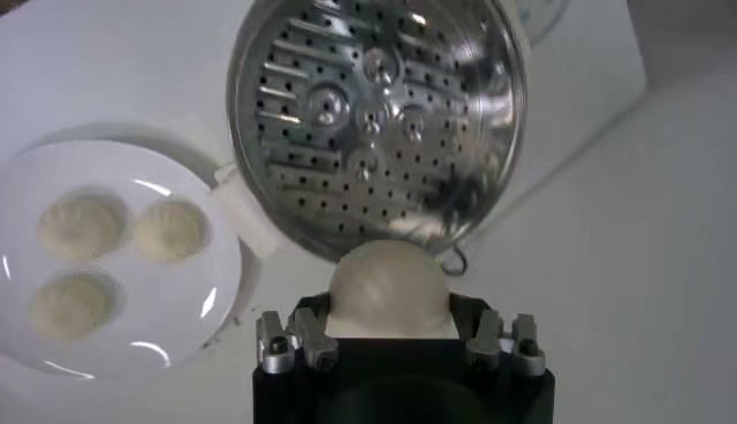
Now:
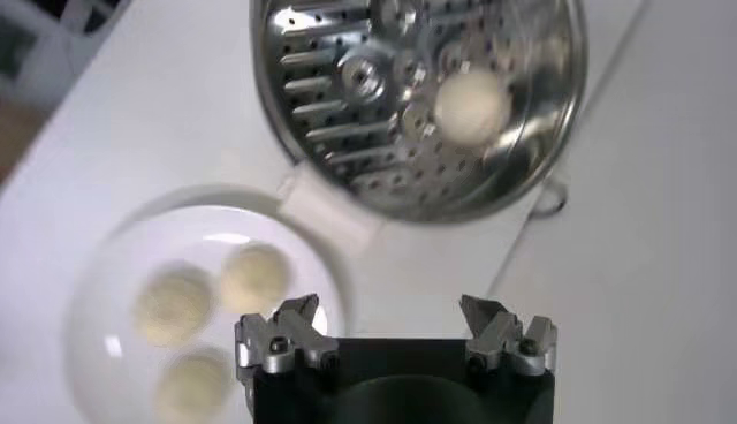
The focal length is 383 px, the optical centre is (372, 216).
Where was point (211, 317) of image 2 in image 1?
[116, 250]
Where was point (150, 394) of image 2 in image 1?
[27, 298]
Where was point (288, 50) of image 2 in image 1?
[272, 58]
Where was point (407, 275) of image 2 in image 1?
[311, 278]
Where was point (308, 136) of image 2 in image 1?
[259, 138]
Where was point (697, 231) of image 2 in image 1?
[565, 328]
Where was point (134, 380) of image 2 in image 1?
[15, 281]
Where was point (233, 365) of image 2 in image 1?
[120, 299]
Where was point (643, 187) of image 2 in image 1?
[538, 278]
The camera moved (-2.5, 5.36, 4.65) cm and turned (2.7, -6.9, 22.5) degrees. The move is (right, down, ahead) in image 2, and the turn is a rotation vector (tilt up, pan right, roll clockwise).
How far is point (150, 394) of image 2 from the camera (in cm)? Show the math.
In image 1: (27, 298)
Lens distortion: small
Corrected for the turn = (27, 298) rotated by (-2.7, 6.9, -22.5) degrees = (151, 418)
Shift in y = 418 - 394 = 24 px
Pixels from centre = 418 - 216 = 202 px
Depth = (focal length · move down - pixels from centre · move ahead) / shift = (383 · 5.36 - 202 · 4.65) / 24 = (2052.88 - 939.3) / 24 = 1113.58 / 24 = 46.4 cm
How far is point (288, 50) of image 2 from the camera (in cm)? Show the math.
In image 1: (272, 58)
Lens distortion: small
Corrected for the turn = (272, 58) rotated by (-2.7, 6.9, -22.5) degrees = (274, 122)
Shift in y = 122 - 50 = 72 px
Pixels from centre = 122 - 216 = -94 px
Depth = (focal length · move down - pixels from centre · move ahead) / shift = (383 · 5.36 - (-94) · 4.65) / 72 = (2052.88 - (-437.1)) / 72 = 2489.98 / 72 = 34.6 cm
